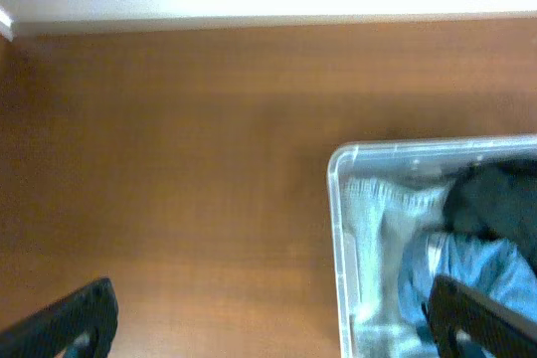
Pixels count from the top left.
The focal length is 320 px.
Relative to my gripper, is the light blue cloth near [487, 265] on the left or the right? right
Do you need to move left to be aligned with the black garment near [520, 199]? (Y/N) N
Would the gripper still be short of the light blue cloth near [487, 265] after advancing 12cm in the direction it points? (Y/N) Y
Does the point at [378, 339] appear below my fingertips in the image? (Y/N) Y
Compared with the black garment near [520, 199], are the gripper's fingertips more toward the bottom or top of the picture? bottom
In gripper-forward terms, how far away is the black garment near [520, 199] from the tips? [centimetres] about 20.7cm
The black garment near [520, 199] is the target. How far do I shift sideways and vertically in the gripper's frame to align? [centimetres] right 24.3cm, down 8.5cm
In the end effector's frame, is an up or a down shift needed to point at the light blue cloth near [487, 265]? down
